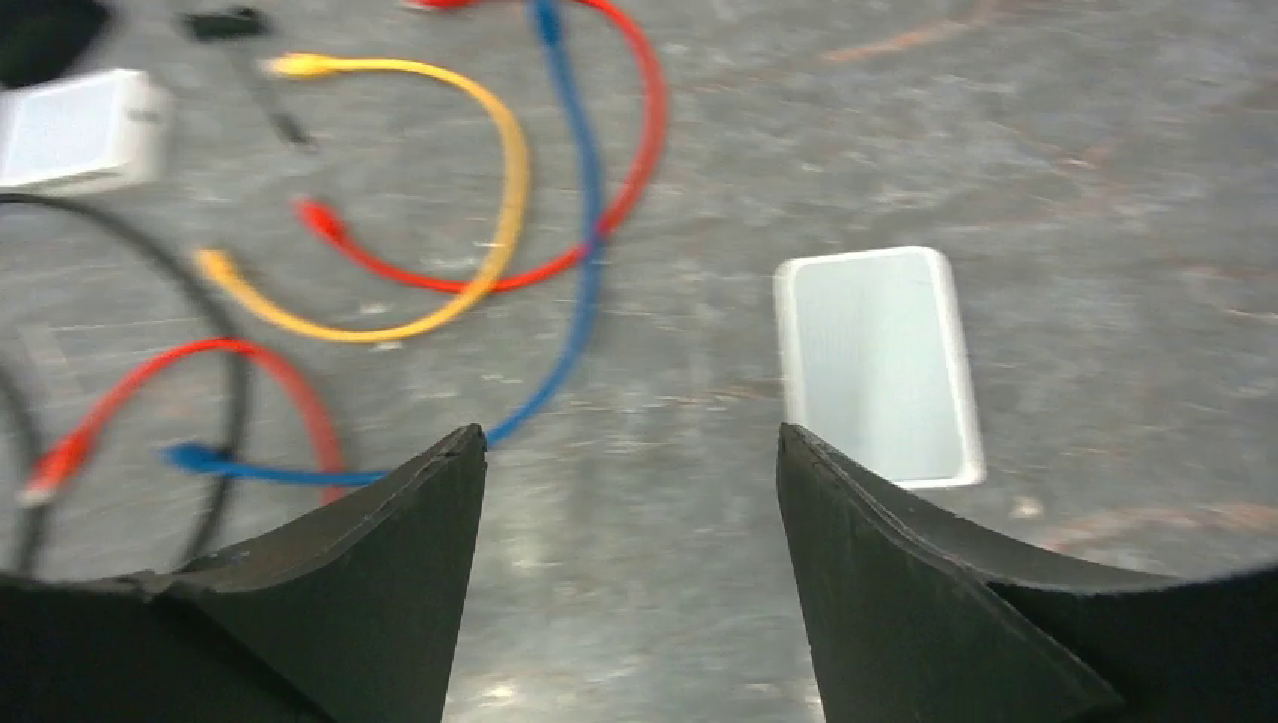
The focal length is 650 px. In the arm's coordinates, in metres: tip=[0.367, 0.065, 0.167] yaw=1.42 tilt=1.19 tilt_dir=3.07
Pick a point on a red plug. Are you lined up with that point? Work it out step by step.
Red plug: at (64, 458)
Where the gripper would land if lowered vertically: (703, 498)
Error right in the picture ≈ -0.356 m
Error up in the picture ≈ 0.027 m
Picture right, in the arm's axes = (cos(yaw), sin(yaw)) = (cos(1.42), sin(1.42)) = (0.150, 0.989)
Picture up, in the arm's axes = (-sin(yaw), cos(yaw)) = (-0.989, 0.150)
Move = error right · picture right + error up · picture up = -0.356 · (0.150, 0.989) + 0.027 · (-0.989, 0.150) = (-0.080, -0.348) m
Goal = tip + move = (0.367, 0.065) + (-0.080, -0.348) = (0.287, -0.283) m
Length of the move = √((-0.080)² + (-0.348)²) = 0.357 m
Lined up (within 0.02 m)? 0.357 ≥ 0.02, so no
